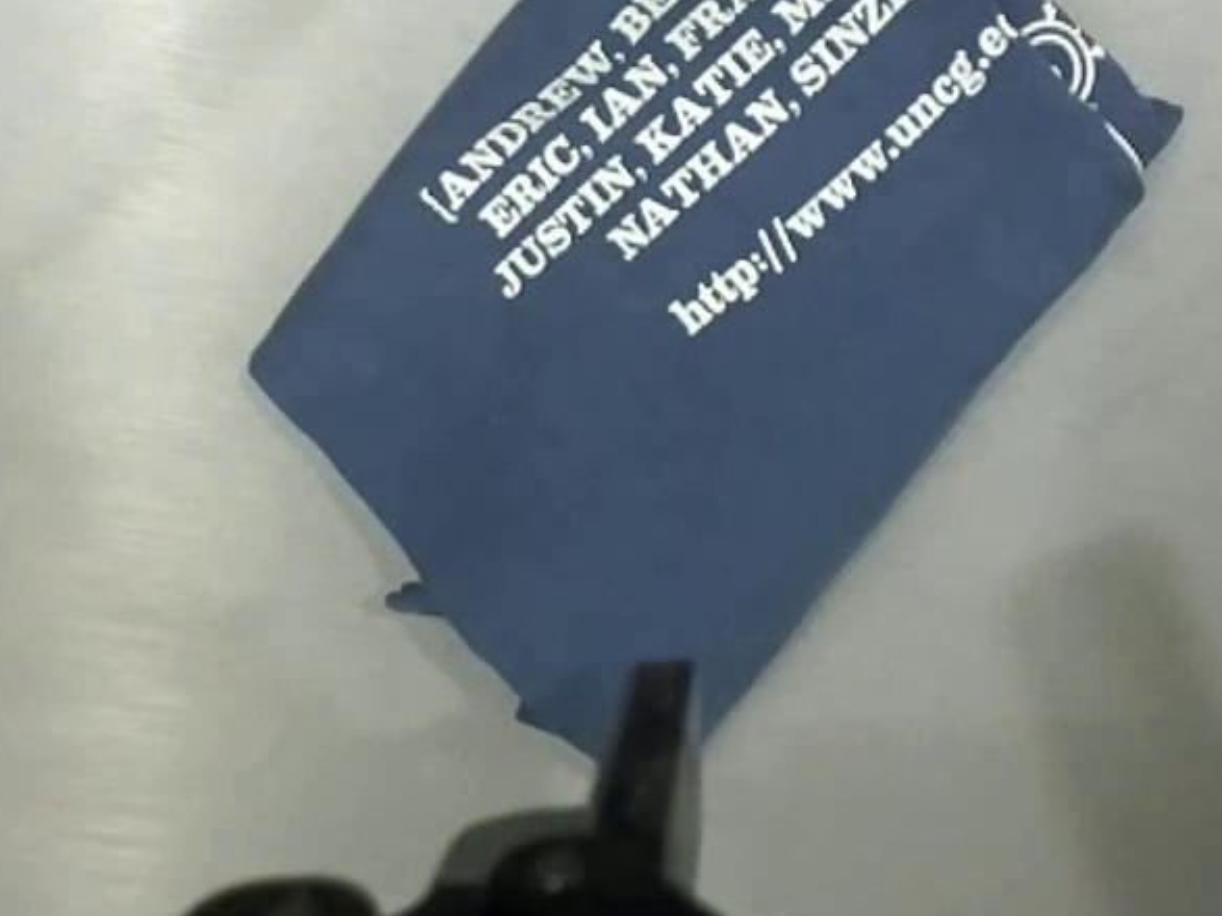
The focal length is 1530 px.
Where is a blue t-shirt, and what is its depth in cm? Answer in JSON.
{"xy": [656, 450], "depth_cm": 47.3}
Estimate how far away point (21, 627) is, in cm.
50.5
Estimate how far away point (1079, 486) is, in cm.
51.3
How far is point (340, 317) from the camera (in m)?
0.472
